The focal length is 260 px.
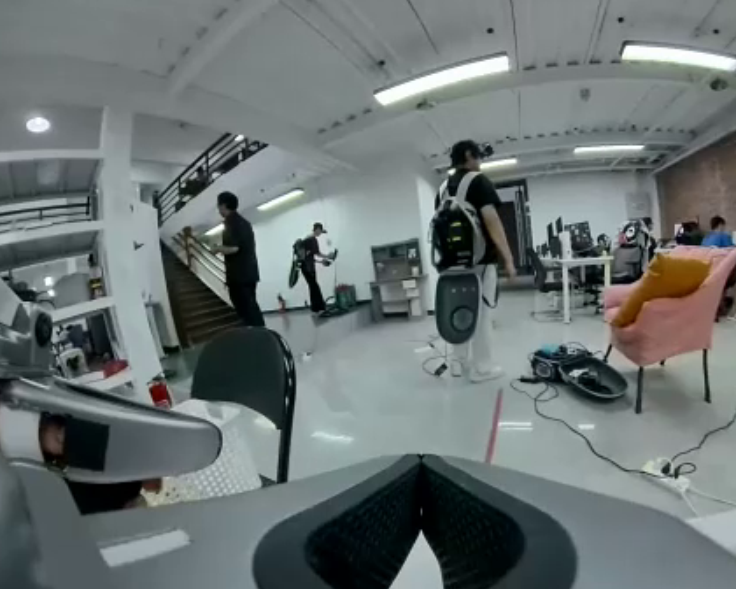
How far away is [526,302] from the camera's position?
3880 millimetres

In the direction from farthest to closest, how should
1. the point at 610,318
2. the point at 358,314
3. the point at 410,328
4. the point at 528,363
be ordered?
the point at 358,314 > the point at 410,328 > the point at 528,363 > the point at 610,318

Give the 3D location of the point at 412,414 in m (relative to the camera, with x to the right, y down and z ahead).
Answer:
(0.254, 0.726, 1.487)

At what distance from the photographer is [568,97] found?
95.54 inches

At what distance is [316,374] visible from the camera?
2550 mm

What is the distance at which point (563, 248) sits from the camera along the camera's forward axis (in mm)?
2483

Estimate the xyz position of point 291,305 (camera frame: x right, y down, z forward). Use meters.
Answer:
(-1.637, 0.228, 5.740)

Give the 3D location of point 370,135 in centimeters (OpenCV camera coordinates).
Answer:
(-2.9, -234.0, 370.8)

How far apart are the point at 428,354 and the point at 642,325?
1.816 metres

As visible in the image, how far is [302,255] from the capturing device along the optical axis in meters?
4.416

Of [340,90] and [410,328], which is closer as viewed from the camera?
[340,90]

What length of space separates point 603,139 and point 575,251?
270.6cm

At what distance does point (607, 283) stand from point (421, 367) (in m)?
2.284

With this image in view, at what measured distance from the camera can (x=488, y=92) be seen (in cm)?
232.5

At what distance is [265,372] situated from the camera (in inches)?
21.26

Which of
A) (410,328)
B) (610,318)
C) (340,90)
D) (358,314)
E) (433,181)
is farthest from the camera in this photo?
(433,181)

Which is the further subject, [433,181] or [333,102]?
[433,181]

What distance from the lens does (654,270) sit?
77.7cm

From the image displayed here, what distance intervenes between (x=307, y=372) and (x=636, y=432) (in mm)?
2657

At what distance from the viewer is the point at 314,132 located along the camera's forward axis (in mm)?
3422

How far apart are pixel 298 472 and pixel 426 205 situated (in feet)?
14.072

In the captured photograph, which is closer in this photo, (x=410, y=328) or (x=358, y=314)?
(x=410, y=328)

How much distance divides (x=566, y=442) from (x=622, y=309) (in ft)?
2.550
